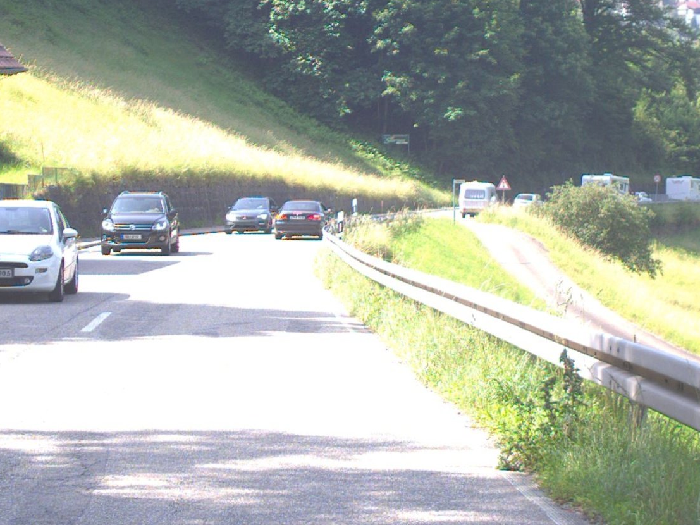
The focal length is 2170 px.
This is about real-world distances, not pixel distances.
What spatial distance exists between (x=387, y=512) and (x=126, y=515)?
4.30 ft

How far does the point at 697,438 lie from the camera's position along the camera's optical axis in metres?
10.9

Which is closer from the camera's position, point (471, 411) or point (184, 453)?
point (184, 453)

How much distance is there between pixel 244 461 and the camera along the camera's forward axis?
1286 centimetres

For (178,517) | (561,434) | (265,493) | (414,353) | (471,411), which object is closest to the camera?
(178,517)

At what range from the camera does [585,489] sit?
1118cm

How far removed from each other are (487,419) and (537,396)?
0.50 metres

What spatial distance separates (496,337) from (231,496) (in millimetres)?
5306

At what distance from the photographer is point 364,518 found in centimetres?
1060

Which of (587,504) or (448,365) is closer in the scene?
(587,504)

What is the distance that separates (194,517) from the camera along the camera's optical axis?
1057 cm

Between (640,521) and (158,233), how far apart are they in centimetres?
4659

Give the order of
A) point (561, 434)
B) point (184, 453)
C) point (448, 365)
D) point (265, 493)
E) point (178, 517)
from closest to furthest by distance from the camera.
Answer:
point (178, 517) → point (265, 493) → point (561, 434) → point (184, 453) → point (448, 365)

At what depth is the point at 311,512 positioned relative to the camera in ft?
35.4

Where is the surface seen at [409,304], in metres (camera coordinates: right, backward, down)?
(0.68, -25.06, 0.48)

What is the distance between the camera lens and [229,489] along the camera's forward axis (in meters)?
11.6

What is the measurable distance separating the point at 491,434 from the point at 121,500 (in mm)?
3916

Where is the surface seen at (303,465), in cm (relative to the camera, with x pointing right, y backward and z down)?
(-27, -1268, 118)

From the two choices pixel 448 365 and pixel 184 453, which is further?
pixel 448 365

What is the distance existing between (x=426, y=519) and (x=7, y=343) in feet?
40.8

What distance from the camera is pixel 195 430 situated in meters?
14.5

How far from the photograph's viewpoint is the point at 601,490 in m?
11.1

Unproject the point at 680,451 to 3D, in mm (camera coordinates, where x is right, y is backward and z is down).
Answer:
(1666, -11007, 948)
